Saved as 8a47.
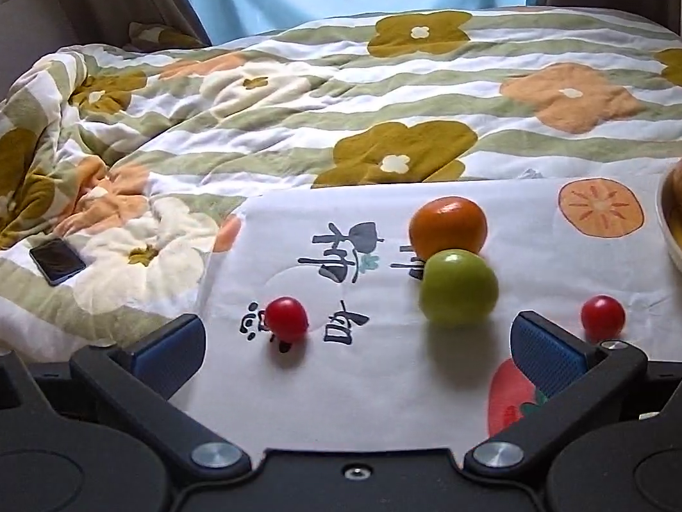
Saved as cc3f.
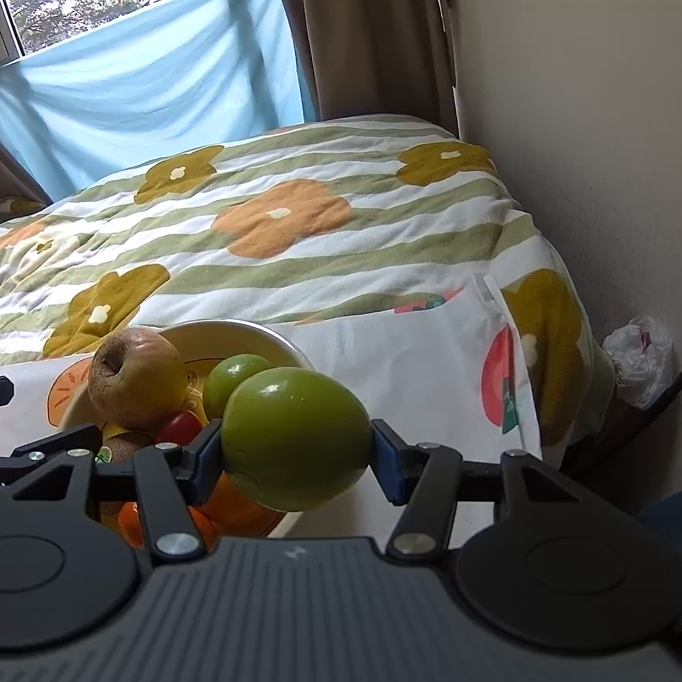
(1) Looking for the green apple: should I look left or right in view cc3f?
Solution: left
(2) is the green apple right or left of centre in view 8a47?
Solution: right
